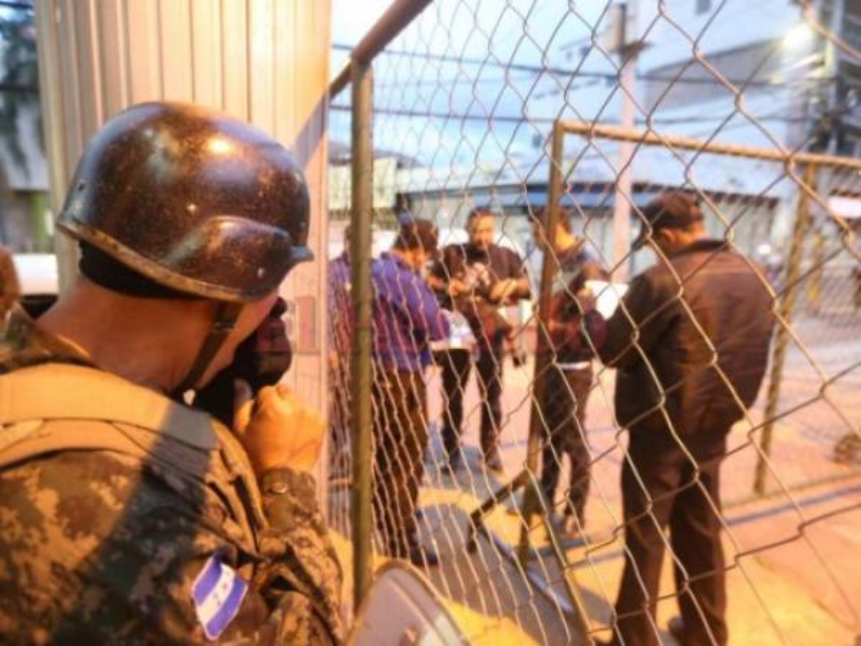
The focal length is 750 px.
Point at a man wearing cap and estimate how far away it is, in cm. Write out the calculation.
Position in the image: (403, 385)
Edge pixels: (398, 557), (406, 221)
Apparent size = sqrt((406 - 398)^2 + (557 - 221)^2) = 336 px
Actual size: about 154.9 cm
Depth = focal length * actual size / apparent size = 750 * 154.9 / 336 = 345.8 cm
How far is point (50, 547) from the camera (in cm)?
123.4
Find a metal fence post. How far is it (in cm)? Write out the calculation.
Position in the image: (363, 322)
Edge pixels: (355, 606), (363, 63)
Apparent size = sqrt((363 - 355)^2 + (606 - 63)^2) = 543 px
Actual size: about 157.0 cm
Depth = focal length * actual size / apparent size = 750 * 157.0 / 543 = 216.9 cm
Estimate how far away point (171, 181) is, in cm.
145.5
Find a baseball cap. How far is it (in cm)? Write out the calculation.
Position in the image: (667, 214)
Edge pixels: (632, 244), (696, 198)
Apparent size = sqrt((696 - 632)^2 + (244 - 198)^2) = 79 px
Actual size: about 28.7 cm
Depth = focal length * actual size / apparent size = 750 * 28.7 / 79 = 272.5 cm
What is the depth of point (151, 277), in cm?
141.8
